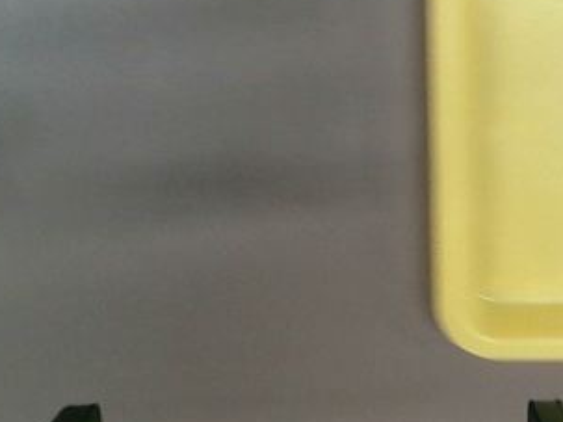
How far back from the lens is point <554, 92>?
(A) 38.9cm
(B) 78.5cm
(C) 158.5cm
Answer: A
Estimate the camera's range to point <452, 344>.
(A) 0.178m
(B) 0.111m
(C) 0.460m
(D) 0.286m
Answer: C
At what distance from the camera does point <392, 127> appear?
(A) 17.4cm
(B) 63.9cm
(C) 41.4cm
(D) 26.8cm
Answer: C
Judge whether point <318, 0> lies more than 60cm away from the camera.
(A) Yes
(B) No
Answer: B
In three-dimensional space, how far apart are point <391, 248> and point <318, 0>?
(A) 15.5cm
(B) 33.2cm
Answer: A
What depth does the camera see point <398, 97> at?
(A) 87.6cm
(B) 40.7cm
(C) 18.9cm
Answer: B
